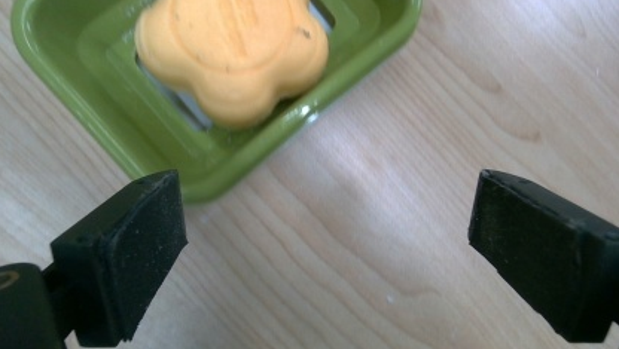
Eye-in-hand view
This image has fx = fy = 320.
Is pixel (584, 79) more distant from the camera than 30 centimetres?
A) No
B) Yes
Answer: A)
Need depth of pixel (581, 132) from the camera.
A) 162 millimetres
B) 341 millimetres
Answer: A)
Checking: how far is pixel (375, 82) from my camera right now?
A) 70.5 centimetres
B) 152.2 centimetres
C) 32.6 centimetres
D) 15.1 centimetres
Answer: D)
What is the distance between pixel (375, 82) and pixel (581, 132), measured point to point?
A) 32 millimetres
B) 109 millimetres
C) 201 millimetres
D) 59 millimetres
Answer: B)
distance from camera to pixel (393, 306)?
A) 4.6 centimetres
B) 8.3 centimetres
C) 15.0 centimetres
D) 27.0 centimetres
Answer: C)
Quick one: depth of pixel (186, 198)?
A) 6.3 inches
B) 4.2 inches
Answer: B)
